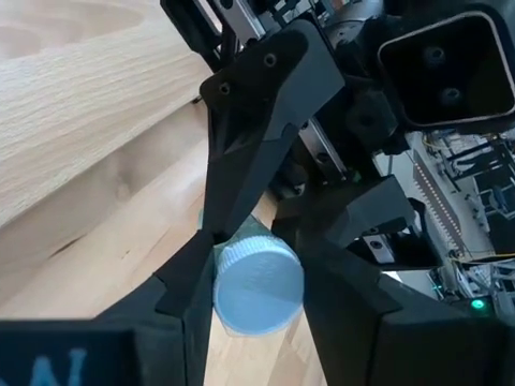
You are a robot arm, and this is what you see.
[INFO] required jaw opening for the white cap: 2.4 centimetres
